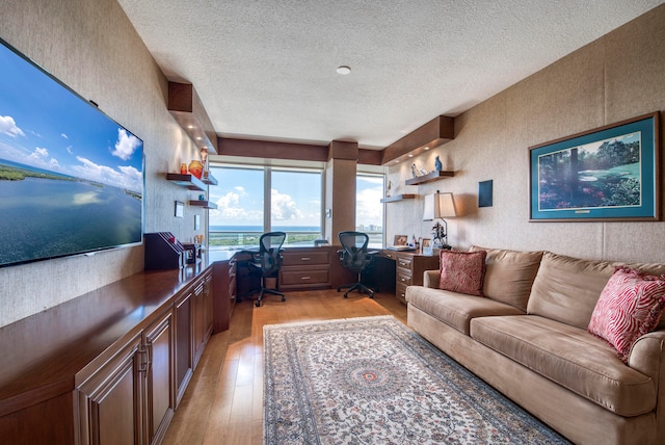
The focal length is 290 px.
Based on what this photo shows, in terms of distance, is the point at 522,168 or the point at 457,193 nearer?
the point at 522,168

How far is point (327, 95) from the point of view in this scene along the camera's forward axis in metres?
3.32

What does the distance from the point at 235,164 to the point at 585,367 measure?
17.5 ft

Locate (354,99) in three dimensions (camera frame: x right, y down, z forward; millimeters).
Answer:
(266, -1464, 3416)

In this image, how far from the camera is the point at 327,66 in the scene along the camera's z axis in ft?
8.84

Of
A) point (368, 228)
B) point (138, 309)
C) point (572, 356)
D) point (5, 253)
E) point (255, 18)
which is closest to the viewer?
point (5, 253)

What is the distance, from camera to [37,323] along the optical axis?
1.11m

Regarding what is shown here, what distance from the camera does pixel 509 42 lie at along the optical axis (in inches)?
90.1

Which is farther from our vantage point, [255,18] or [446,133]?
[446,133]

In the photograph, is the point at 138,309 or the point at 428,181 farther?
the point at 428,181

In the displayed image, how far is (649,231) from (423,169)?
2.83 meters

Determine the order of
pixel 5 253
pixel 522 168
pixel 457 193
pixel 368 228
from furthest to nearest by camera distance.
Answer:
pixel 368 228, pixel 457 193, pixel 522 168, pixel 5 253

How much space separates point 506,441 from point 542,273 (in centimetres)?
138

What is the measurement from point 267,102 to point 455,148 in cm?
253

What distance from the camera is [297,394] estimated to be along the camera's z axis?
1.99m

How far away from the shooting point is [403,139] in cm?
482

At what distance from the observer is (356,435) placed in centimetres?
161

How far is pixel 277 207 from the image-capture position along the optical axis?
560 centimetres

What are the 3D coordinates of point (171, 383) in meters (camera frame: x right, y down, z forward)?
(-0.92, 0.92, 1.64)

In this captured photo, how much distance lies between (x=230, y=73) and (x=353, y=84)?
1.26 meters

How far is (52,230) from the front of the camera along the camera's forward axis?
123cm

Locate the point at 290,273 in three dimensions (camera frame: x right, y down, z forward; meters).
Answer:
(-0.71, 0.86, 4.83)
